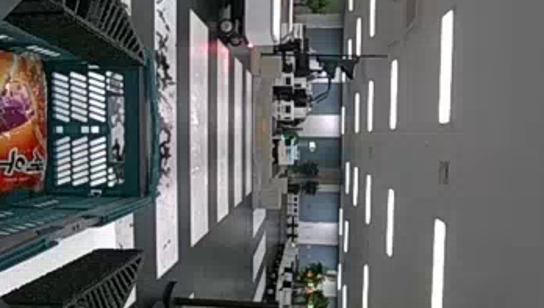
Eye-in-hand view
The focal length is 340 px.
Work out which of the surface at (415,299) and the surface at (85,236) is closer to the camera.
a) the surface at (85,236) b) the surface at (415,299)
a)

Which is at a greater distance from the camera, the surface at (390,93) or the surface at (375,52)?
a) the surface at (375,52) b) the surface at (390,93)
a)

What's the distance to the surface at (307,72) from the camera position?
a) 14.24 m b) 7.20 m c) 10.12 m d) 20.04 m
c)

